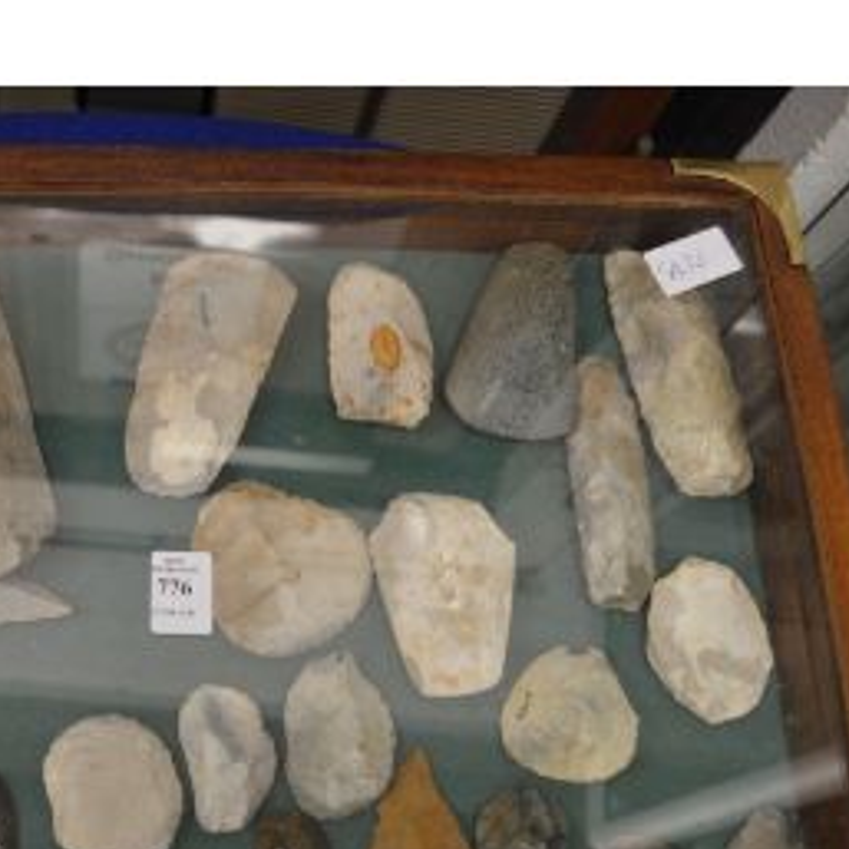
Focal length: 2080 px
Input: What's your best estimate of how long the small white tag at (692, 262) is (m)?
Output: close to 0.040 metres
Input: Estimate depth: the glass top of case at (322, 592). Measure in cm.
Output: 92.6 centimetres from the camera.
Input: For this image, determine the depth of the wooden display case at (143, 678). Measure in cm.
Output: Roughly 91.2 centimetres from the viewpoint.
